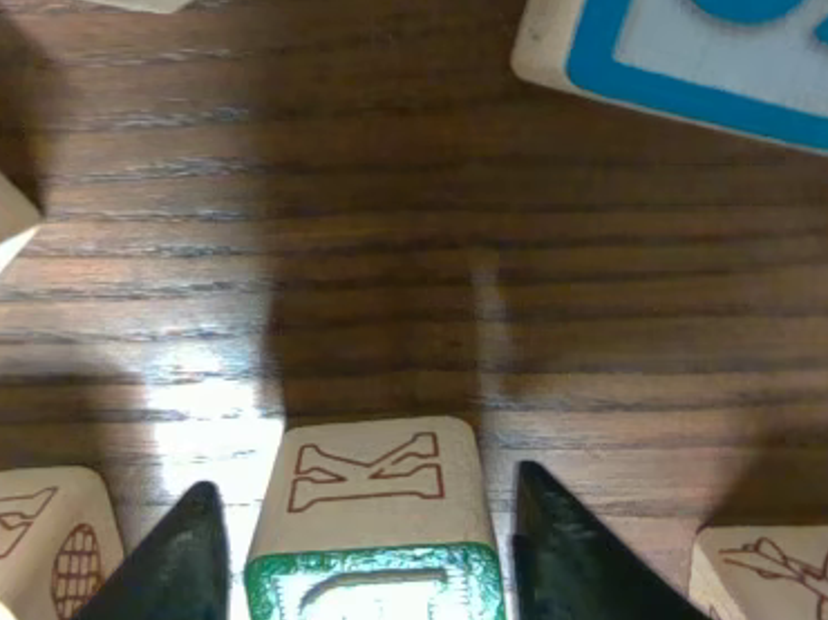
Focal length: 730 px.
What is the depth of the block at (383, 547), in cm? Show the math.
Physical size ≈ 2.8 cm
Endpoints: (251, 547), (495, 547)
Size in pixels = 495 - 251 = 244 px
Distance = focal length × physical size / size in pixels = 730 × 2.8 / 244 = 8.4 cm
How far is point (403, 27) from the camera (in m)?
0.10
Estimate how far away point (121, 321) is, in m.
0.11
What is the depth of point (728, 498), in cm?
11.2
